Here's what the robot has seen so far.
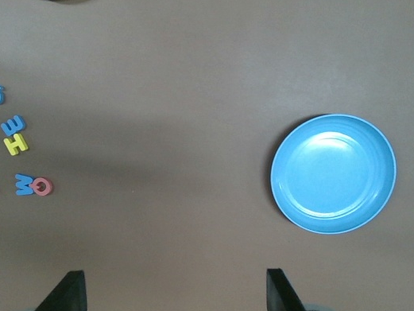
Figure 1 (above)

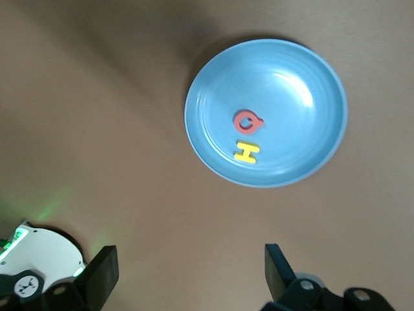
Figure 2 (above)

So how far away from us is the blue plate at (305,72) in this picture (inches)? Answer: 11.3 inches
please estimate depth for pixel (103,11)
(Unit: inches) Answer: 11.9 inches
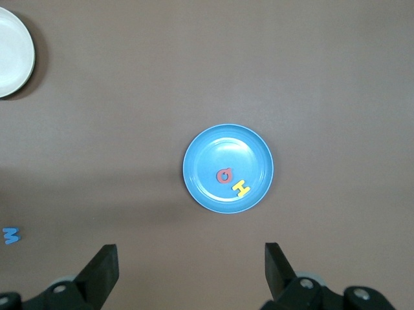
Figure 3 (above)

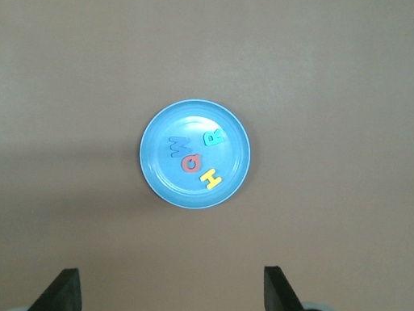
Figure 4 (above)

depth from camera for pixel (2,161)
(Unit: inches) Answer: 22.3 inches
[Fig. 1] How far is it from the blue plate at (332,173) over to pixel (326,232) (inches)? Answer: 3.9 inches
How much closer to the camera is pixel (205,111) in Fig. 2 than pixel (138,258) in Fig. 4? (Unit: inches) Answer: 10.7 inches
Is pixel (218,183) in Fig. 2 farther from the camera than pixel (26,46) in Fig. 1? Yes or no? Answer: no
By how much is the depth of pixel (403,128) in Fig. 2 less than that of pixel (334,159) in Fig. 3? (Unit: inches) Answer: 10.2 inches
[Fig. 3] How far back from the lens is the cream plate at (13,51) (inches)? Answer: 21.6 inches
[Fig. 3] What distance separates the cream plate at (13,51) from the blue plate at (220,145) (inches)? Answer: 19.8 inches
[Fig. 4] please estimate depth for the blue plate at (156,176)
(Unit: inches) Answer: 22.4 inches
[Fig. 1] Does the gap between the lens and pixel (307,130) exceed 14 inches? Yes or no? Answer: yes
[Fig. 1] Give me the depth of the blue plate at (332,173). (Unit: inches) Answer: 20.2 inches
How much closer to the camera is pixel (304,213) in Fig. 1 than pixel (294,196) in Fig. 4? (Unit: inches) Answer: 3.2 inches
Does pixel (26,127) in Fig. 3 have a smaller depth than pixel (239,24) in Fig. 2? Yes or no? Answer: no
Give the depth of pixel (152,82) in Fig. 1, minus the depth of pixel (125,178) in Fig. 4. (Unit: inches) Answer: -3.1 inches
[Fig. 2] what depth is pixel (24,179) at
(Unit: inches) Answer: 19.5 inches
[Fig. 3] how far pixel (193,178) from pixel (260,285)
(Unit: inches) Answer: 11.9 inches
